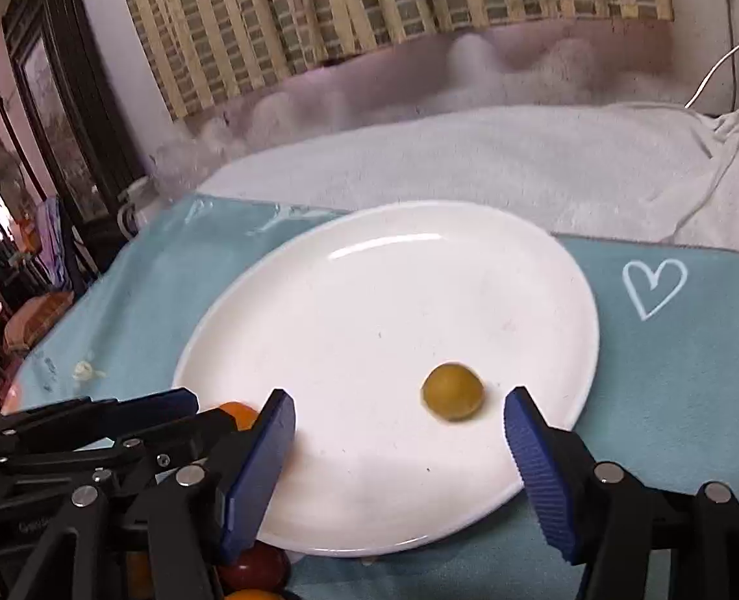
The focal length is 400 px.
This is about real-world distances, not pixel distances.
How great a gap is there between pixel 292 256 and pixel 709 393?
0.300 metres

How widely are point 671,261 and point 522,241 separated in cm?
10.2

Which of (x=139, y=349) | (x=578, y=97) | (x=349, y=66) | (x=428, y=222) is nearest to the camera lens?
(x=428, y=222)

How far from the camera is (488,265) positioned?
0.260 metres

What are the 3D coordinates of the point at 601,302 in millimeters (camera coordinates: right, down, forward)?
(136, 2, 207)

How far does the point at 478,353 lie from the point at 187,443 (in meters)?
0.158

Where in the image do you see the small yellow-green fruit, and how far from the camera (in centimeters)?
(452, 391), 17.8 centimeters

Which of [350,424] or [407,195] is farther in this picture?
[407,195]

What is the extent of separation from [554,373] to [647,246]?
0.399 feet

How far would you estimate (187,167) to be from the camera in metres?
1.087

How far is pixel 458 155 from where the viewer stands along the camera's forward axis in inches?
16.64

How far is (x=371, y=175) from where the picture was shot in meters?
0.464

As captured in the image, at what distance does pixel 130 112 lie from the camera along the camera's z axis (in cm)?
128.0

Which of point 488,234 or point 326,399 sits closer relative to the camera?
point 326,399

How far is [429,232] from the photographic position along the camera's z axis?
0.297m

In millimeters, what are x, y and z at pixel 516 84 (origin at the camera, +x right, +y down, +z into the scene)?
(352, -531, 832)

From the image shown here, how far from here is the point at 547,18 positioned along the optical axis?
645 millimetres

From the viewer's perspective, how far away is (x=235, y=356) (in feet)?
0.914
